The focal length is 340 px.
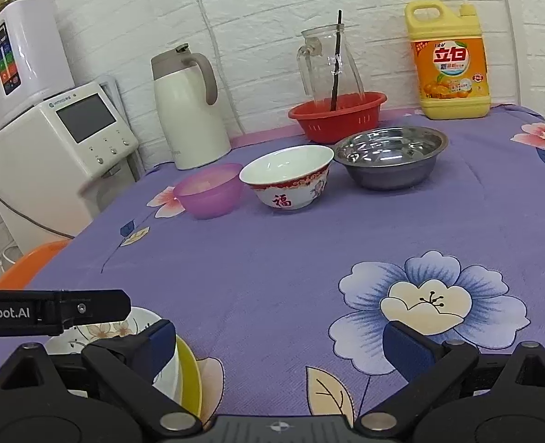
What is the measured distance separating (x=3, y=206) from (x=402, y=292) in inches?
40.16

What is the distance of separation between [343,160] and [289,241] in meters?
0.111

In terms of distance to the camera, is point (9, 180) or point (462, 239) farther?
point (9, 180)

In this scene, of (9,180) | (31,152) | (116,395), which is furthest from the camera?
(9,180)

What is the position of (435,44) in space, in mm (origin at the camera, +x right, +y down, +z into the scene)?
(288, -323, 508)

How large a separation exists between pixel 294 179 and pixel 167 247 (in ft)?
0.580

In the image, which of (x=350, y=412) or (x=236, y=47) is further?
(x=236, y=47)

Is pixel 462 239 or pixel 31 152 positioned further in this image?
pixel 31 152

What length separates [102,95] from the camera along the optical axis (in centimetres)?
75.8

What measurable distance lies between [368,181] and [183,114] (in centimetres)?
43.6

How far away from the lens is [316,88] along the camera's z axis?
0.571 meters

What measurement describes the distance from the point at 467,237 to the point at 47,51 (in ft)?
2.938

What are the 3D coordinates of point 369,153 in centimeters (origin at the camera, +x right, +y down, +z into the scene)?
(12.5, -9.0, 42.7)

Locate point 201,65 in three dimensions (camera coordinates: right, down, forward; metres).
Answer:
(-0.136, -0.299, 0.600)

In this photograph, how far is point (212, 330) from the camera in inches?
10.10

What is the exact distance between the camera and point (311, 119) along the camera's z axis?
559mm

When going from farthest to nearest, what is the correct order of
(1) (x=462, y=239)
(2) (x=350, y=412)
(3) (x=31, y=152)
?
(3) (x=31, y=152), (1) (x=462, y=239), (2) (x=350, y=412)

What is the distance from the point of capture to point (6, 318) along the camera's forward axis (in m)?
0.104

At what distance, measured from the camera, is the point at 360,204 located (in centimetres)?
36.8

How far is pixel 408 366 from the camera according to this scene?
0.101 metres

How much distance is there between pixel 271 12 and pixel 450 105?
0.413 m

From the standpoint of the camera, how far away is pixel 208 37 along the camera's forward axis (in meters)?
0.688

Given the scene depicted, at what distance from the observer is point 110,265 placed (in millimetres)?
406
